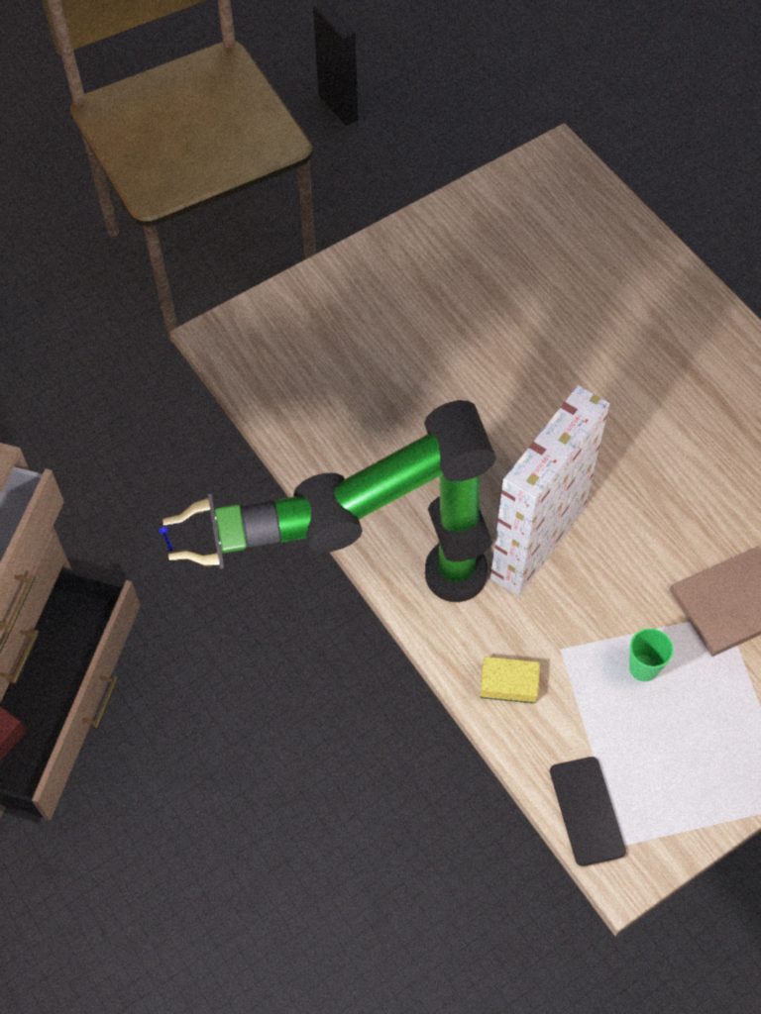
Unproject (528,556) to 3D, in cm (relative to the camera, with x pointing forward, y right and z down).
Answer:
(220.9, 22.5, 7.5)

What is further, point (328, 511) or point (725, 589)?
point (725, 589)

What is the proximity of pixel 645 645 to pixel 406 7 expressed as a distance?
252.0cm

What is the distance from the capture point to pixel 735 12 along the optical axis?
4106mm

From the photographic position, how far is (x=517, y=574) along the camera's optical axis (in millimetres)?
2260

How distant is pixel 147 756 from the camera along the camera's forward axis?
9.975 ft

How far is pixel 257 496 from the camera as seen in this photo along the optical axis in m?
3.345

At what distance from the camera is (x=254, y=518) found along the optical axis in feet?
6.424

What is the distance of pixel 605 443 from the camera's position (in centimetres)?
245.6

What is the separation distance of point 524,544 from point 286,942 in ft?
3.689

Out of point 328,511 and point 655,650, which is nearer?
point 328,511

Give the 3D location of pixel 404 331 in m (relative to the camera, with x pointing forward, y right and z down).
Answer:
(2.573, 0.043, -0.311)

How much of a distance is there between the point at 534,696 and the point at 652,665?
0.199 m

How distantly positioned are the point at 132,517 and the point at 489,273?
112.0 cm

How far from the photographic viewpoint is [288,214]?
375.7cm

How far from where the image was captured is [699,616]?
2271 mm

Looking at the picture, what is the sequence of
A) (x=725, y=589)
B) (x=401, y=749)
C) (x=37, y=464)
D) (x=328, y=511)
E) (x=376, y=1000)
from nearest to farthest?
(x=328, y=511) → (x=725, y=589) → (x=376, y=1000) → (x=401, y=749) → (x=37, y=464)
